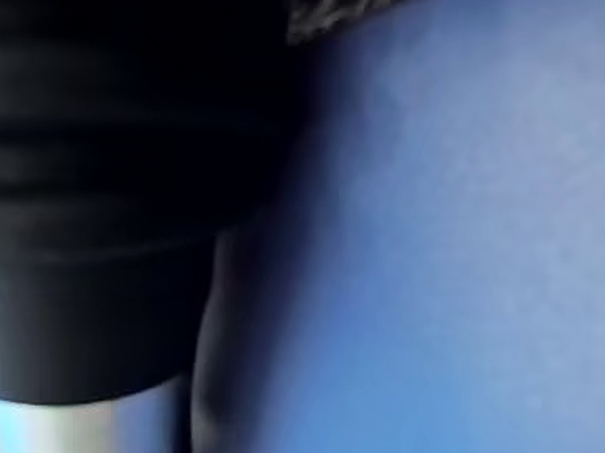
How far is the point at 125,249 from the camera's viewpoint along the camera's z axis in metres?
0.068

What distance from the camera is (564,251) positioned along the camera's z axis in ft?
0.244

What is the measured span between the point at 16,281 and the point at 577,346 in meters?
0.087

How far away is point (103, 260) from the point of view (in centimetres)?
6.9

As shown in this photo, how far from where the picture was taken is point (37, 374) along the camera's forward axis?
77 millimetres

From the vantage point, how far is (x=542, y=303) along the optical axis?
2.96 inches

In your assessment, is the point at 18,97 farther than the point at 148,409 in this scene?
No

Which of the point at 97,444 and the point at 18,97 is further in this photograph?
the point at 97,444

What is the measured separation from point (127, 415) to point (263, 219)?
1.82 inches

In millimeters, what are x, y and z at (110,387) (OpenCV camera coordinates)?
(-33, 27, 79)

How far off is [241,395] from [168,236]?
0.204ft

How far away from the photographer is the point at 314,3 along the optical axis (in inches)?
3.11

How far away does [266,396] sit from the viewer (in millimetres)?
110

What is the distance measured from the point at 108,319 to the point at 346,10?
0.061 m

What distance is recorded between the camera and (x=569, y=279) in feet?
0.242

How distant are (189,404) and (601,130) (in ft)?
0.285

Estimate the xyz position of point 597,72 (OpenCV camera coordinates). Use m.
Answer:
(0.044, -0.023, 0.072)

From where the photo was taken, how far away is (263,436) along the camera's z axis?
114 mm

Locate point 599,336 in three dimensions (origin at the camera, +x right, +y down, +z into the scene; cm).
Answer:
(4.7, 1.7, 7.1)

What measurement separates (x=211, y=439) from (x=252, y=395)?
28 millimetres
